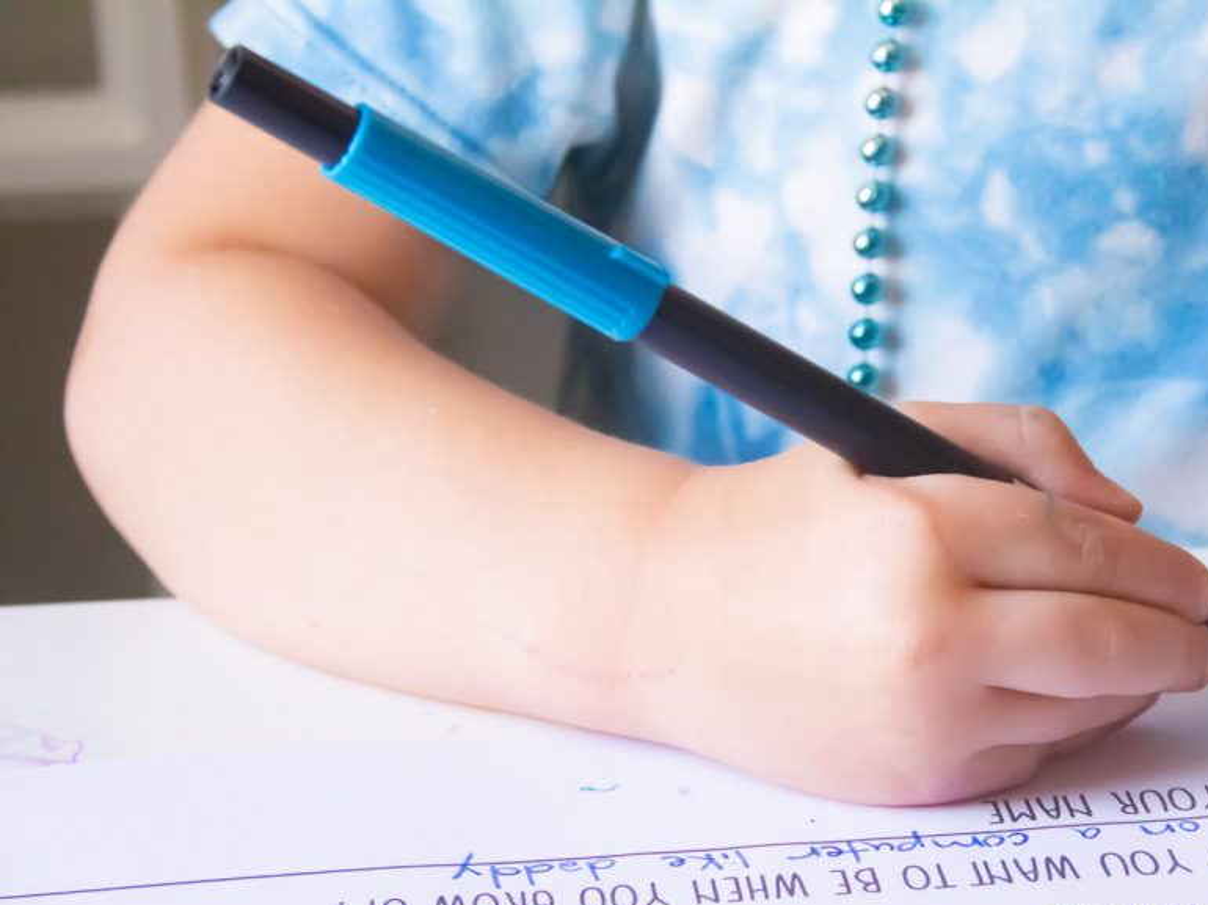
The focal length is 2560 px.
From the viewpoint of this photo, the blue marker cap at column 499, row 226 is 30.7 cm away.
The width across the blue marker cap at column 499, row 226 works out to 1.0 cm.
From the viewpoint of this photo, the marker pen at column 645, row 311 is 31.6 cm away.
